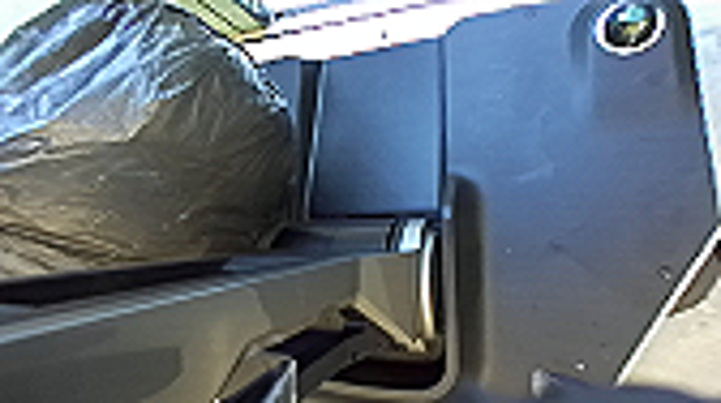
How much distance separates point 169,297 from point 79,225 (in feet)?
0.639

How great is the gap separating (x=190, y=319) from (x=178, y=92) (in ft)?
0.705

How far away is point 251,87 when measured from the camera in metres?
0.342

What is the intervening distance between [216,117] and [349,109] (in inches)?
10.71

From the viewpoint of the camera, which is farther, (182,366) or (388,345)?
(388,345)

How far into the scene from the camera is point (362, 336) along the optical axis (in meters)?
0.287

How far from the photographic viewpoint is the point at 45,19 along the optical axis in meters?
0.294

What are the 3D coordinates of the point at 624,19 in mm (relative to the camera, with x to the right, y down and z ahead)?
(256, -176, 373)

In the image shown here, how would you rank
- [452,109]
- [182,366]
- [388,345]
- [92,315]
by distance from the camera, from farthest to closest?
[452,109] > [388,345] > [182,366] > [92,315]

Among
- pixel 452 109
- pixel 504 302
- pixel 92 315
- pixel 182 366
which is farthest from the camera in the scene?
pixel 452 109

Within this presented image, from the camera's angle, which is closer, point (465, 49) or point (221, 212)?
point (221, 212)

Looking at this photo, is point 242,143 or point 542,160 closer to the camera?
point 242,143

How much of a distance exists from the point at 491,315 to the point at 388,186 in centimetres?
19.7

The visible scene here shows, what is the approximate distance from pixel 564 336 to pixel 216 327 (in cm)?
33.2

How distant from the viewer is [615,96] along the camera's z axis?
377 millimetres

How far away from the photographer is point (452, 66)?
0.464 meters

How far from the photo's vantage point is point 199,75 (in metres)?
0.304

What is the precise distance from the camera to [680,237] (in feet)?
1.123

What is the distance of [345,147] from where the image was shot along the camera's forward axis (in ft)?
1.777

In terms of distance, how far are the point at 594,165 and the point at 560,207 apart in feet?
0.173

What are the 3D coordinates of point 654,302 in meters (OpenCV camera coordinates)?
(0.260, 0.089, 0.340)

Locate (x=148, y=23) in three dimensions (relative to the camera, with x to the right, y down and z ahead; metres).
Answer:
(-0.161, -0.136, 0.296)

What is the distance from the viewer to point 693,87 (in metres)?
0.354
